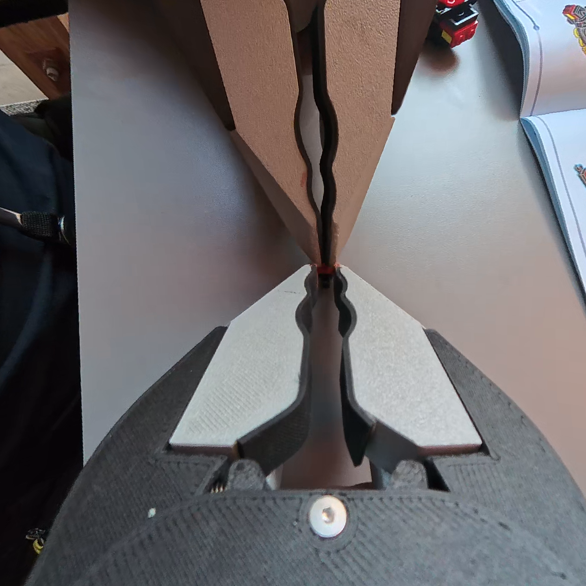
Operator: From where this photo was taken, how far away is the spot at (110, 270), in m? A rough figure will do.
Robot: 0.17 m
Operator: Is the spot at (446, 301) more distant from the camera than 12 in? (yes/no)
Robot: no
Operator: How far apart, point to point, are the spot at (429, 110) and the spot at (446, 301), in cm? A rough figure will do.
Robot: 11 cm
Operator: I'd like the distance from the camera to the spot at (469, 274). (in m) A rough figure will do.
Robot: 0.15 m
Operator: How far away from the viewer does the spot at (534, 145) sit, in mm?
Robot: 163 mm
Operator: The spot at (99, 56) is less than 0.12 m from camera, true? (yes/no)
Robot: no
